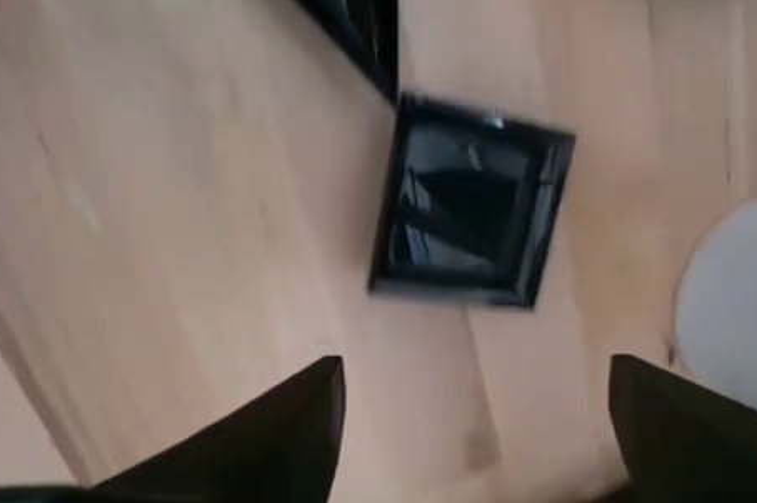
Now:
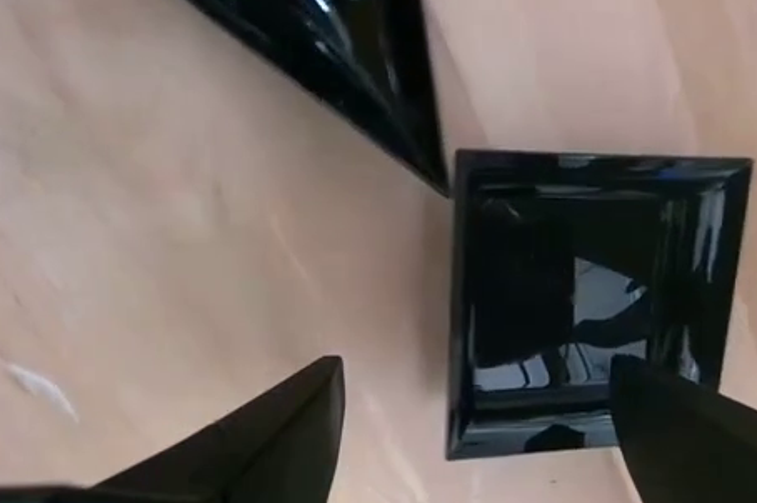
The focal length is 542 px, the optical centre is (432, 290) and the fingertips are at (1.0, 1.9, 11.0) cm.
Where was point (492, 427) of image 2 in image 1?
[395, 282]
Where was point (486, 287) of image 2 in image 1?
[404, 199]
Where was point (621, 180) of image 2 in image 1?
[497, 129]
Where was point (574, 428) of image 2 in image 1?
[447, 293]
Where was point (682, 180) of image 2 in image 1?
[536, 140]
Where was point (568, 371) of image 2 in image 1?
[446, 258]
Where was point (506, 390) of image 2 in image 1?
[407, 263]
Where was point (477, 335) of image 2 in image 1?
[396, 227]
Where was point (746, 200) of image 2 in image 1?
[568, 158]
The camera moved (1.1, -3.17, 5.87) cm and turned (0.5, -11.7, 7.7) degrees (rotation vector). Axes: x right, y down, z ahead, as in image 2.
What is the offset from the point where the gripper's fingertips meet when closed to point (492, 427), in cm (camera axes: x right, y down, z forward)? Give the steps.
Same point in image 1: (395, 282)
Lens distortion: small
Without the rotation = (395, 282) rotated by (-0.5, 11.7, -7.7) degrees = (505, 284)
Parallax in y = 284 - 427 = -143 px
Pixels from centre = 284 - 290 = -6 px
Depth = (focal length × move down - pixels from centre × move ahead) / parallax = (542 × (-3.17) - (-6) × 5.87) / (-143) = (-1718.14 - (-35.22)) / (-143) = -1682.92 / (-143) = 11.8 cm
Right of the camera = (x - centre x) × depth / focal length = (492 - 432) × 11.8 / 542 = 1.3 cm
Down from the camera = (y - centre y) × depth / focal length = (427 - 290) × 11.8 / 542 = 3.0 cm
Offset = (right, down, depth) - fingertips = (1.3, 3.0, 11.8) - (1.0, 1.9, 11.0) = (0.3, 1.1, 0.8) cm
Between the fingers? maybe
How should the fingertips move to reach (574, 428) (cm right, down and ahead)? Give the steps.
Same point in image 1: (447, 293)
Lens distortion: small
Without the rotation = (447, 293) rotated by (-0.5, 11.7, -7.7) degrees = (560, 288)
Parallax in y = 288 - 428 = -140 px
Pixels from centre = 288 - 290 = -2 px
Depth = (focal length × move down - pixels from centre × move ahead) / parallax = (542 × (-3.17) - (-2) × 5.87) / (-140) = (-1718.14 - (-11.74)) / (-140) = -1706.4 / (-140) = 12.2 cm
Right of the camera = (x - centre x) × depth / focal length = (574 - 432) × 12.2 / 542 = 3.2 cm
Down from the camera = (y - centre y) × depth / focal length = (428 - 290) × 12.2 / 542 = 3.1 cm
Offset = (right, down, depth) - fingertips = (3.2, 3.1, 12.2) - (1.0, 1.9, 11.0) = (2.2, 1.2, 1.2) cm
Between the fingers? maybe
